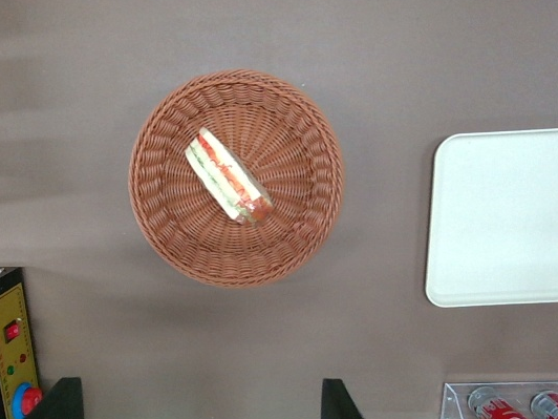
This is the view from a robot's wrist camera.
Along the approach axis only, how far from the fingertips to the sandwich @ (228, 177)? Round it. 0.36 metres in the pointing direction.
